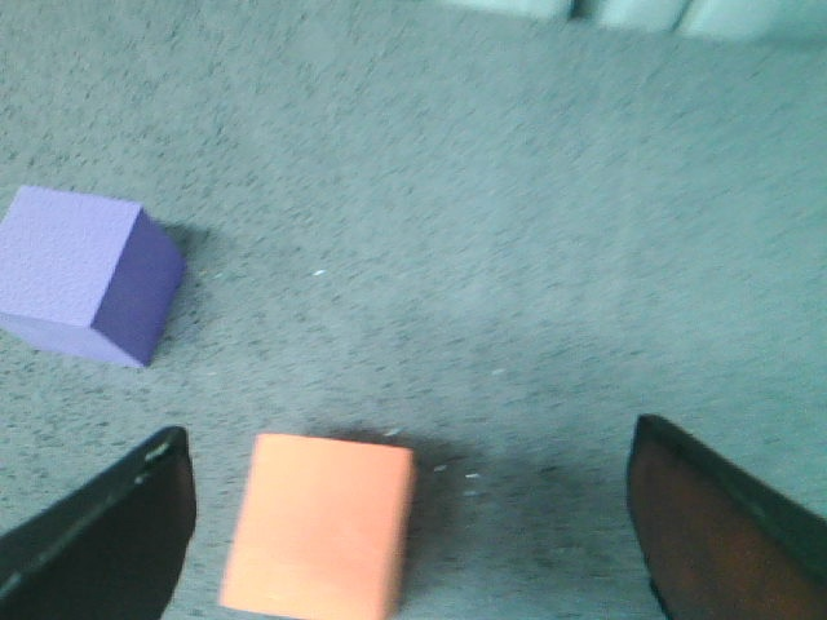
Operator: I need the distance between the fingertips and the purple cube at 91,270.
Robot: 21 centimeters
Operator: Could you estimate how far the orange cube at 317,554 is from the fingertips of the gripper?
Robot: 13 centimeters
